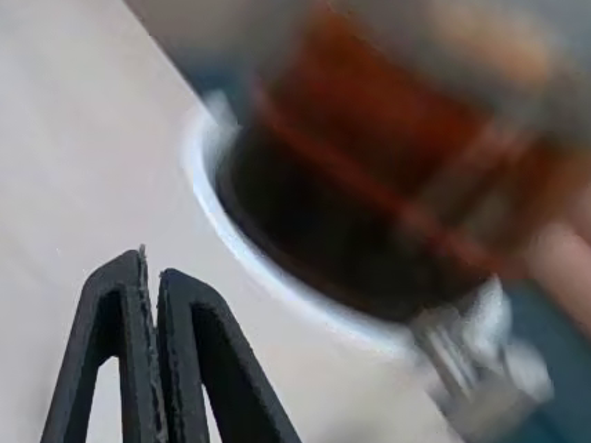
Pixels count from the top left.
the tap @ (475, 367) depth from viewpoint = 50.3 centimetres
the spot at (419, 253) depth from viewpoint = 47.3 centimetres
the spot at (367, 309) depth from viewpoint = 48.9 centimetres
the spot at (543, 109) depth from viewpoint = 44.3 centimetres
